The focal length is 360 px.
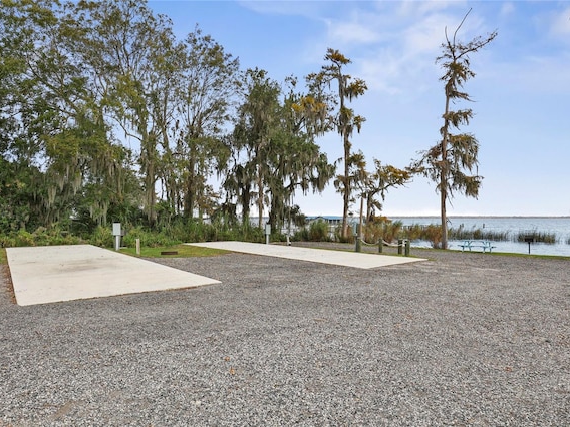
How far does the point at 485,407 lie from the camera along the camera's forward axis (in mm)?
2111

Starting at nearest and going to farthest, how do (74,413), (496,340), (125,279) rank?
(74,413)
(496,340)
(125,279)

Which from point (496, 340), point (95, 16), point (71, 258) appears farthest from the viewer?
point (95, 16)

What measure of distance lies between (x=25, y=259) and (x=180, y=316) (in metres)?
6.76

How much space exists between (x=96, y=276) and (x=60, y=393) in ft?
15.2

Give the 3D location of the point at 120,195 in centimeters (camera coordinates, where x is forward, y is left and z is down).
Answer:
(1496, 683, -73)

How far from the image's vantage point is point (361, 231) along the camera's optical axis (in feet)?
59.3

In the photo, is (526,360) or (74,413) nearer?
(74,413)

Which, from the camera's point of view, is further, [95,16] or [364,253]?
[95,16]

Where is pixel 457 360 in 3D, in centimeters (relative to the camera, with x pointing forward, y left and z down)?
(281, -134, 115)

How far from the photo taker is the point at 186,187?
17.1 m

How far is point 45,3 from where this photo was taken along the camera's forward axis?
46.3 ft

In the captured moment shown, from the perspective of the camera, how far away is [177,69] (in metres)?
16.3

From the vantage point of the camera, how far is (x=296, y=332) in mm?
3450

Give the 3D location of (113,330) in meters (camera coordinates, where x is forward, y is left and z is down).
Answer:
(3.49, 1.66, 1.13)

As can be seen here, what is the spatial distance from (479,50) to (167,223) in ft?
50.3

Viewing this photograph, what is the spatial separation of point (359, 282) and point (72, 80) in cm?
1457

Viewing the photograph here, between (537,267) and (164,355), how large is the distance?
9.12m

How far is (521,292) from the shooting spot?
5538 mm

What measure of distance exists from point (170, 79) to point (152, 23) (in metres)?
2.37

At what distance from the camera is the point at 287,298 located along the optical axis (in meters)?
4.93

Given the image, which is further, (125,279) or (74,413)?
(125,279)

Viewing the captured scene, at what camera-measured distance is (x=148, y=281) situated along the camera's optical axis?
5994 mm
